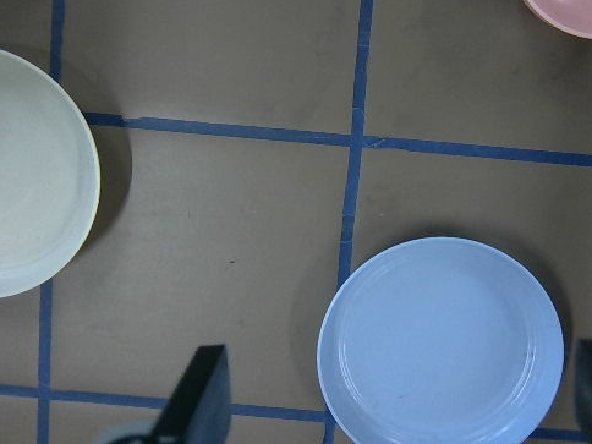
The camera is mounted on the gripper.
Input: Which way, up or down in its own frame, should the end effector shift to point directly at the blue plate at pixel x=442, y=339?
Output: down
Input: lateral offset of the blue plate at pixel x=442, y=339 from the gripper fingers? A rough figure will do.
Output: right by 0.06m
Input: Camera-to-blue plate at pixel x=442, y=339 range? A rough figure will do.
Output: 0.48m
